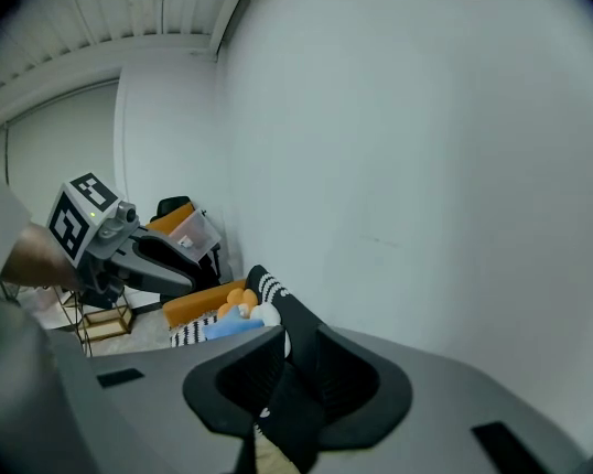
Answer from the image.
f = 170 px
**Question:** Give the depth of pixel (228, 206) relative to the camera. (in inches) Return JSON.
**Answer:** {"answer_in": 66.6}

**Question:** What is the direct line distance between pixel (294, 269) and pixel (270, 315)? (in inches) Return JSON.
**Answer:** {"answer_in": 10.1}

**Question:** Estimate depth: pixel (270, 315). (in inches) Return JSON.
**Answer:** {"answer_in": 28.4}

